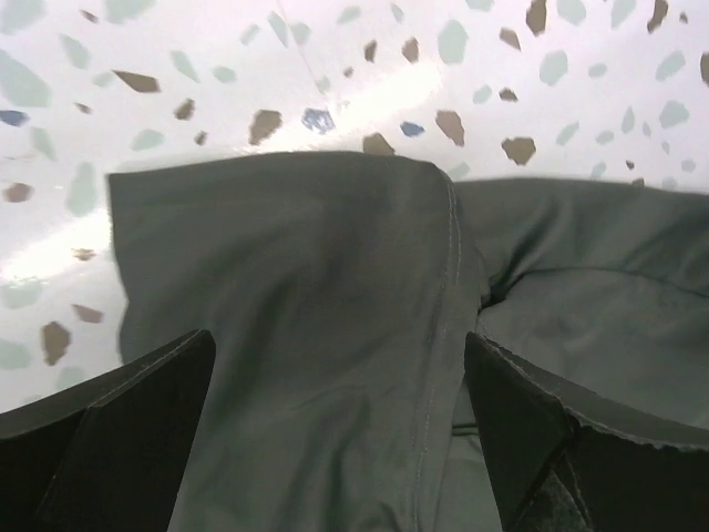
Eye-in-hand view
From the lens, point column 487, row 426 is about 121mm away.
The camera is separated from point column 579, row 144 by 237mm.
In camera coordinates, point column 643, row 64 has a depth of 238mm.
The distance from the camera to point column 420, row 265 comes out to 224mm.
Looking through the camera, point column 185, row 512 is about 216mm away.
Point column 321, row 514 appears at a camera distance of 228mm.
The camera is separated from point column 528, row 273 by 231mm.
